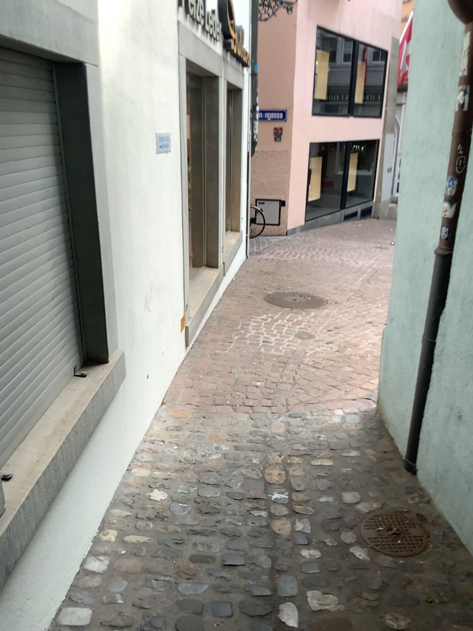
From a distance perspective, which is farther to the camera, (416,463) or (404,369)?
(404,369)

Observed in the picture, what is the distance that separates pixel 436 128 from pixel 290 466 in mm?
1749

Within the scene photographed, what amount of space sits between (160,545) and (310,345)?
2587 millimetres

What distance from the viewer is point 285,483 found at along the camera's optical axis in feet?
8.31

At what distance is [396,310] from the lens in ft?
9.72

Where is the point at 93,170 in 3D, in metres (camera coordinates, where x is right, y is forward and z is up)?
(-0.54, 2.01, 0.53)

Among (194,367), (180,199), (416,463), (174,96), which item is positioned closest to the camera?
(416,463)

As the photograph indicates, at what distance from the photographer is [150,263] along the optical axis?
9.31 ft

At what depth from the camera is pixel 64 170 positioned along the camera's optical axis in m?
1.88

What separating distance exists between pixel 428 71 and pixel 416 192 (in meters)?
0.53

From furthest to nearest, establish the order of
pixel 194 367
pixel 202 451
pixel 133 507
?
pixel 194 367 → pixel 202 451 → pixel 133 507

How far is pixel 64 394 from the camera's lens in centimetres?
194

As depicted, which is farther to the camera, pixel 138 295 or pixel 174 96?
pixel 174 96

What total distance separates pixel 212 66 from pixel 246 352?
2430 millimetres

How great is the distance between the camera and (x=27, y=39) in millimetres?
1396

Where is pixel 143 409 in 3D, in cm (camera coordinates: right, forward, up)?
(-50, 283, -54)

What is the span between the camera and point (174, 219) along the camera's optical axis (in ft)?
11.6

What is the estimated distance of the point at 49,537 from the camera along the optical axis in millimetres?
1622

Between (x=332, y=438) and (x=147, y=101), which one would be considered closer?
(x=147, y=101)

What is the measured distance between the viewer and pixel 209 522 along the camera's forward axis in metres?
2.23

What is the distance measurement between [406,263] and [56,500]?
1.99 m

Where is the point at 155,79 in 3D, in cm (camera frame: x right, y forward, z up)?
(-43, 283, 124)

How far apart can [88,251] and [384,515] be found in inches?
66.7
